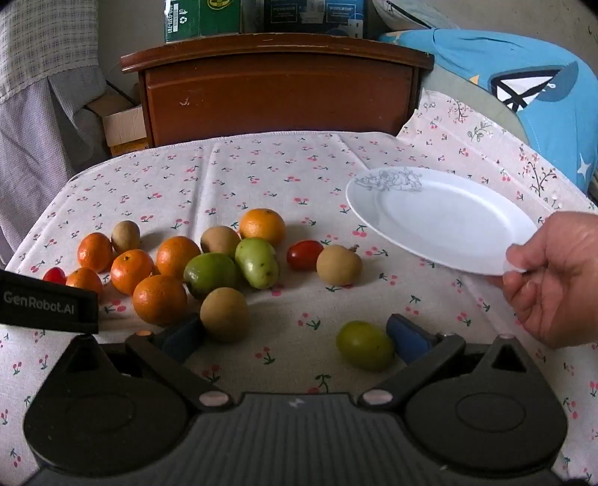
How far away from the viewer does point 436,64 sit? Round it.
approx. 0.35 m
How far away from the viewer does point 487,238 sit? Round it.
approx. 0.19 m
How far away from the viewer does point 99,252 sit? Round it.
approx. 0.18 m
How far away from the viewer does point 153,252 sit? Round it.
approx. 0.20 m
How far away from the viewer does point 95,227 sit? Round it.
approx. 0.23 m
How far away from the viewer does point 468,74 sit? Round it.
approx. 0.28 m
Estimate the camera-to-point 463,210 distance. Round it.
approx. 0.22 m
